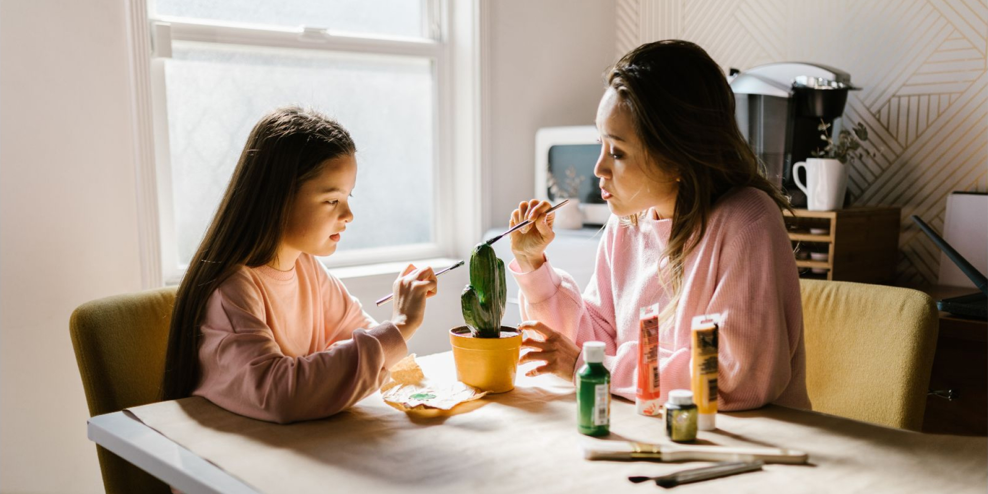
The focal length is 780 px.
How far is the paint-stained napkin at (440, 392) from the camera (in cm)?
121.3
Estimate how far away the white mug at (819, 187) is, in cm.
207.0
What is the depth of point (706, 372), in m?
1.006
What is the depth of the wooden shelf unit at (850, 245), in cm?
210.0
